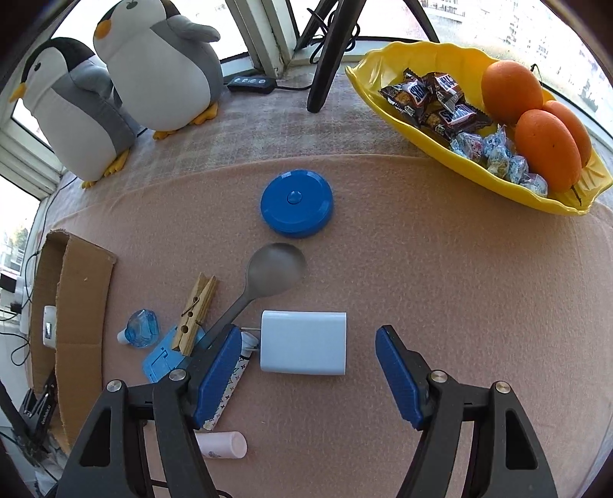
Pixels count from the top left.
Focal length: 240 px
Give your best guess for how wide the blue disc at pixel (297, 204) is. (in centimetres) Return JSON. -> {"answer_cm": 5.0}
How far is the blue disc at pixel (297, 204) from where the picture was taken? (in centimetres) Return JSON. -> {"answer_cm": 15.2}
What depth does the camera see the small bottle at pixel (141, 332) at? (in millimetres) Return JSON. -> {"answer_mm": 153}
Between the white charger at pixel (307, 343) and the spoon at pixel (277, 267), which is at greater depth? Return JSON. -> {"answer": "spoon"}
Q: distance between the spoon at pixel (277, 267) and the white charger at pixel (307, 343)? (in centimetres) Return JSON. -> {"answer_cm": 5.4}
